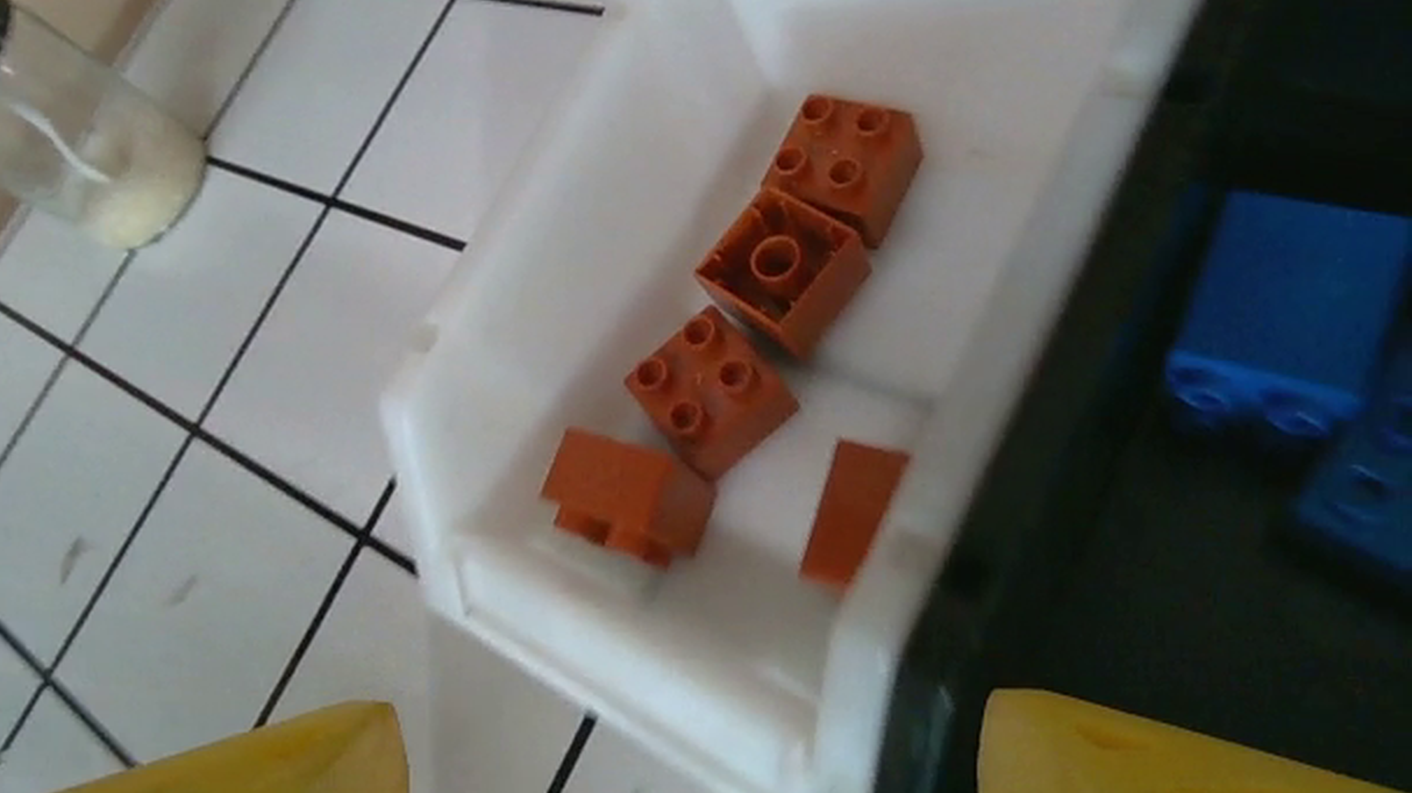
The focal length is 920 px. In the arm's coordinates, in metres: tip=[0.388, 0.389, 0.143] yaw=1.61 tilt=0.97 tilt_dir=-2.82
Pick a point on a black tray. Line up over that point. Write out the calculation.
Black tray: at (1124, 573)
Going straight down, the gripper lands at: (856, 786)
Gap right in the picture ≈ 0.051 m
Gap up in the picture ≈ 0.042 m
Picture right, in the arm's axes = (cos(yaw), sin(yaw)) = (cos(1.61), sin(1.61)) = (-0.039, 0.999)
Picture up, in the arm's axes = (-sin(yaw), cos(yaw)) = (-0.999, -0.039)
Move = gap right · picture right + gap up · picture up = 0.051 · (-0.039, 0.999) + 0.042 · (-0.999, -0.039) = (-0.044, 0.049) m
Target = tip + move = (0.388, 0.389) + (-0.044, 0.049) = (0.344, 0.438) m
Length of the move = √((-0.044)² + 0.049²) = 0.066 m
Already lined up (within 0.02 m)? 0.066 ≥ 0.02, so no
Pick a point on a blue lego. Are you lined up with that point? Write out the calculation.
Blue lego: at (1301, 282)
Going straight down, the gripper lands at: (856, 786)
Gap right in the picture ≈ 0.090 m
Gap up in the picture ≈ 0.086 m
Picture right, in the arm's axes = (cos(yaw), sin(yaw)) = (cos(1.61), sin(1.61)) = (-0.039, 0.999)
Picture up, in the arm's axes = (-sin(yaw), cos(yaw)) = (-0.999, -0.039)
Move = gap right · picture right + gap up · picture up = 0.090 · (-0.039, 0.999) + 0.086 · (-0.999, -0.039) = (-0.089, 0.087) m
Target = tip + move = (0.388, 0.389) + (-0.089, 0.087) = (0.299, 0.476) m
Length of the move = √((-0.089)² + 0.087²) = 0.124 m
Lined up (within 0.02 m)? 0.124 ≥ 0.02, so no
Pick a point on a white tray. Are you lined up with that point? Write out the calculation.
White tray: at (1022, 31)
Going straight down, the gripper lands at: (856, 786)
Gap right in the picture ≈ 0.052 m
Gap up in the picture ≈ 0.142 m
Picture right, in the arm's axes = (cos(yaw), sin(yaw)) = (cos(1.61), sin(1.61)) = (-0.039, 0.999)
Picture up, in the arm's axes = (-sin(yaw), cos(yaw)) = (-0.999, -0.039)
Move = gap right · picture right + gap up · picture up = 0.052 · (-0.039, 0.999) + 0.142 · (-0.999, -0.039) = (-0.144, 0.046) m
Target = tip + move = (0.388, 0.389) + (-0.144, 0.046) = (0.244, 0.435) m
Length of the move = √((-0.144)² + 0.046²) = 0.151 m
Lined up (within 0.02 m)? 0.151 ≥ 0.02, so no
